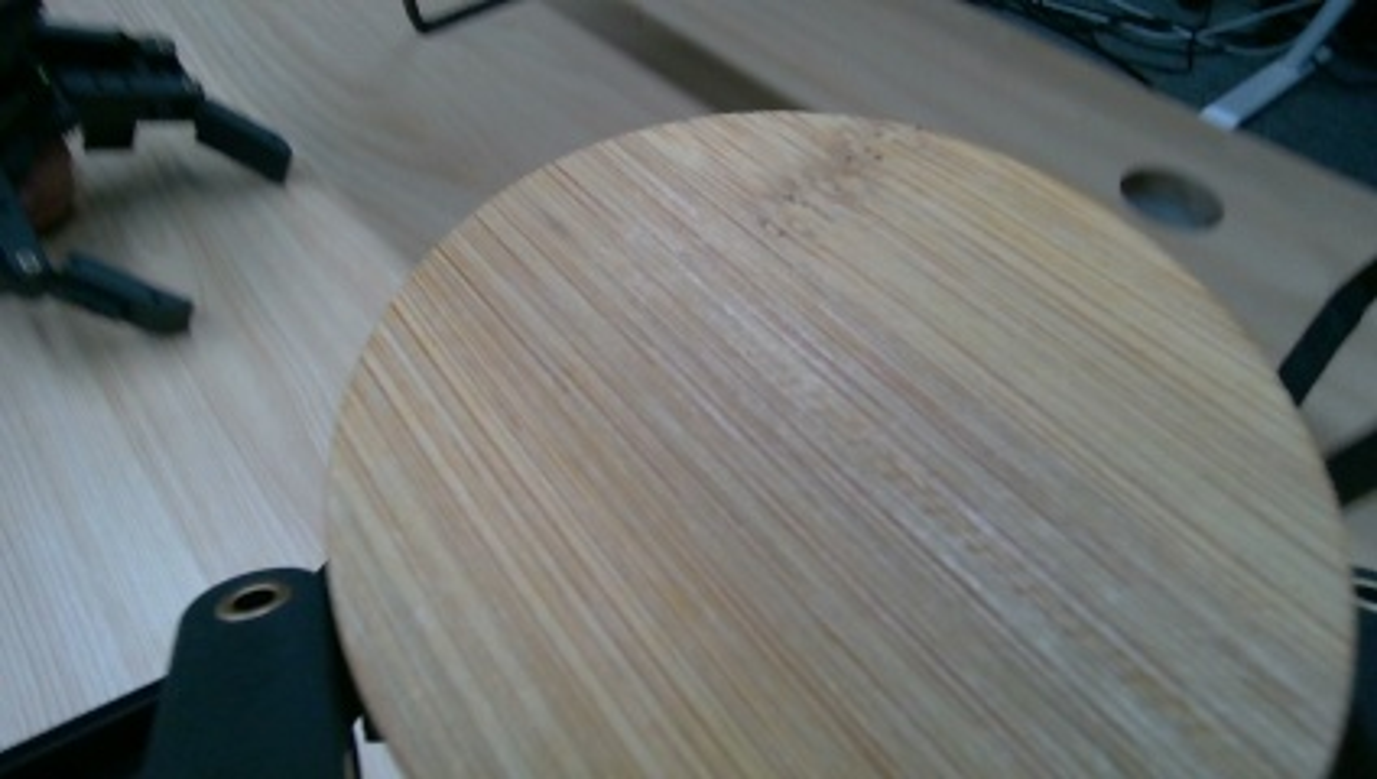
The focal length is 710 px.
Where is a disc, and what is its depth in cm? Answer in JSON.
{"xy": [846, 472], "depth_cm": 6.7}
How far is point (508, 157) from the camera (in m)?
0.369
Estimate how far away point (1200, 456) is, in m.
0.066
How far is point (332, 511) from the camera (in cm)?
6.8
